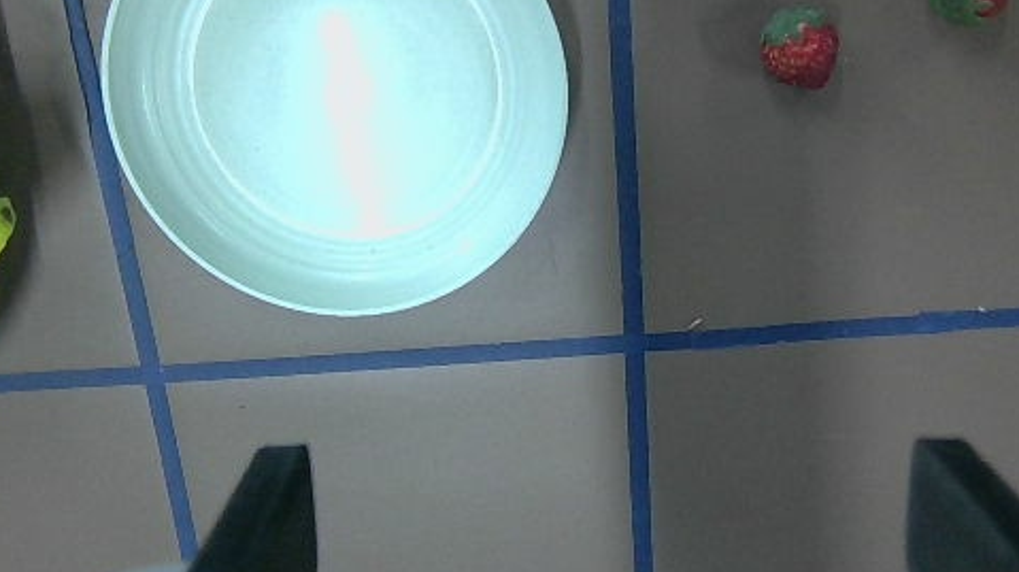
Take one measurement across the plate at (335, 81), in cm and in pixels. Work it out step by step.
Actual size: about 19.7 cm
Opposite edges: (103, 85), (566, 85)
Size in pixels = 566 - 103 = 463 px
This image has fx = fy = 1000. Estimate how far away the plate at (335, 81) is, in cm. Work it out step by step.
Depth = focal length * actual size / size in pixels = 1000 * 19.7 / 463 = 42.5 cm
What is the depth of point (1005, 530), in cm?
11.5
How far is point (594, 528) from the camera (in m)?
0.518
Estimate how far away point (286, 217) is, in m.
0.457
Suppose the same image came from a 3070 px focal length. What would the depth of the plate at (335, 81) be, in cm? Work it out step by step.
Depth = focal length * actual size / size in pixels = 3070 * 19.7 / 463 = 130.6 cm
